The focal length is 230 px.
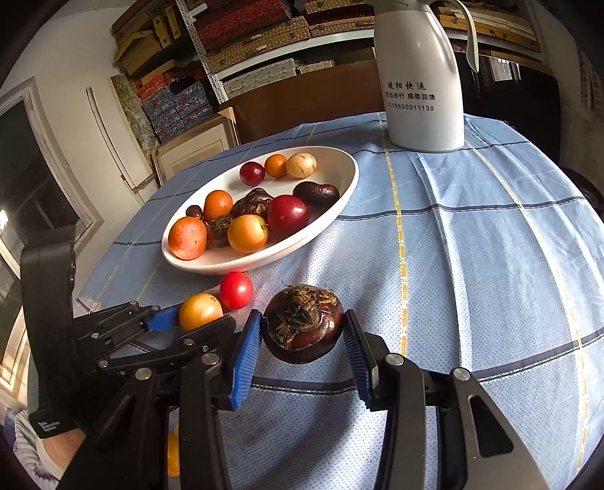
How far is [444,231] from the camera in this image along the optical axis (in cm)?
18.3

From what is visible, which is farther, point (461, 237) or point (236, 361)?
point (461, 237)

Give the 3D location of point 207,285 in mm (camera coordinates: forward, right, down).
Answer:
(226, -100, 29)

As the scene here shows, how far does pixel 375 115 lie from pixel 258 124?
78.2 centimetres

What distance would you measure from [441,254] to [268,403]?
0.172 metres

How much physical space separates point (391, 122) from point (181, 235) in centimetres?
35.0

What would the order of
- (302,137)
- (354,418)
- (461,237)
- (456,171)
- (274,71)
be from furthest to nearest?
1. (274,71)
2. (302,137)
3. (456,171)
4. (461,237)
5. (354,418)

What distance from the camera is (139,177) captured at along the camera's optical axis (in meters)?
1.161

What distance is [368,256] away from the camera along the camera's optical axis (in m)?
0.192

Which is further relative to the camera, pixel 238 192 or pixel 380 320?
pixel 238 192

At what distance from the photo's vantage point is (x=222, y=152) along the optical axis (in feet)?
1.969

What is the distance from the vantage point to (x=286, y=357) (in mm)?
105

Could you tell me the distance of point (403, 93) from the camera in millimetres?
251

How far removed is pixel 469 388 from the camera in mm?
53

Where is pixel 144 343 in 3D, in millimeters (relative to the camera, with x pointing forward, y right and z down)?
(193, -170, 93)

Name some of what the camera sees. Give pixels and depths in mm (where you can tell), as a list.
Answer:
- yellow tomato (200, 311): 159 mm
- dark brown water chestnut (304, 324)

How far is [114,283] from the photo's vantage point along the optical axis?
0.301 m

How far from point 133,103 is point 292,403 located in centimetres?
178.8
